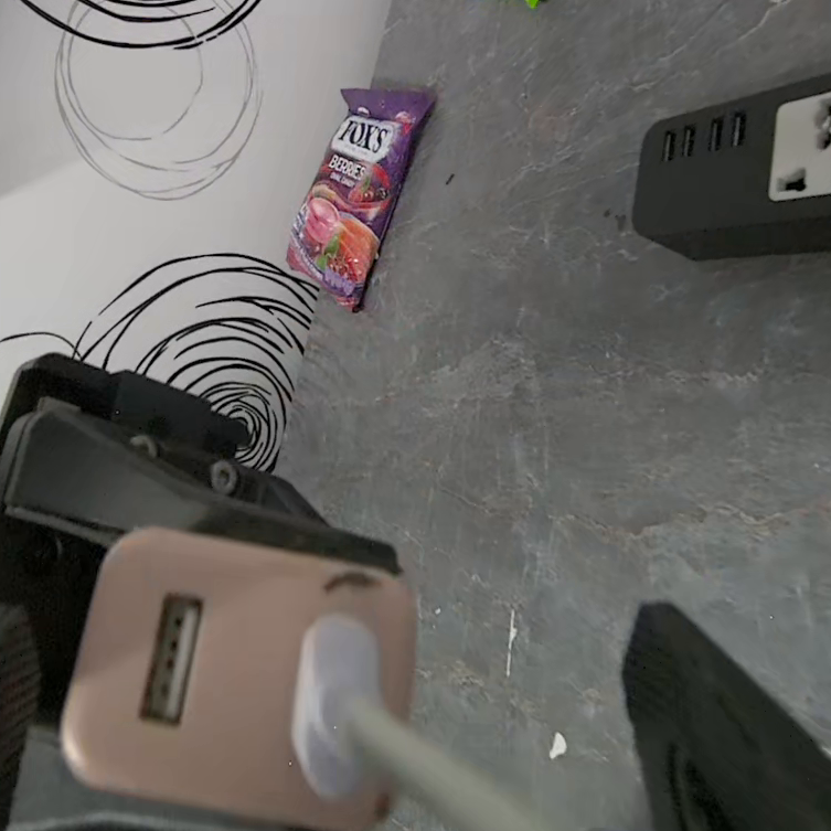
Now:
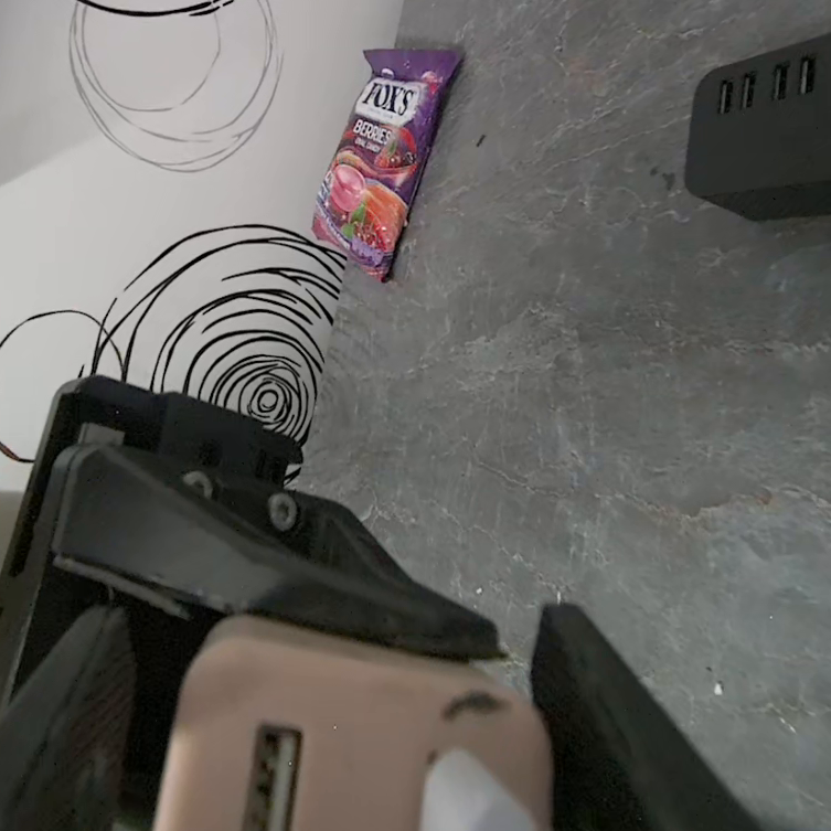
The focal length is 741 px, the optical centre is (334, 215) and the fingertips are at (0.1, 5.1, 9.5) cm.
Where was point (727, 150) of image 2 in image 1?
[670, 195]
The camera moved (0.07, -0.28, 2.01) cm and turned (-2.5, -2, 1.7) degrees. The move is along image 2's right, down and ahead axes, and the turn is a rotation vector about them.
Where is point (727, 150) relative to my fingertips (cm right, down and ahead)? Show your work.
In image 1: (670, 195)
Lens distortion: small
Corrected for the turn = (670, 195) rotated by (2.5, 2, -1.7) degrees = (701, 151)
Disparity in x = 701 - 727 = -26 px
Pixels from centre = 701 - 334 = 367 px
Depth = (focal length · move right - pixels from centre · move ahead) / disparity = (741 · 0.07 - 367 · 2.01) / (-26) = (51.87 - 737.67) / (-26) = -685.8 / (-26) = 26.4 cm
Right of the camera ≈ 14.1 cm
Down from the camera ≈ -2.2 cm
Offset = (right, down, depth) - fingertips = (14.1, -2.2, 26.4) - (0.1, 5.1, 9.5) = (14.0, -7.3, 16.9) cm
If I closed now, would that point be between the fingertips? no
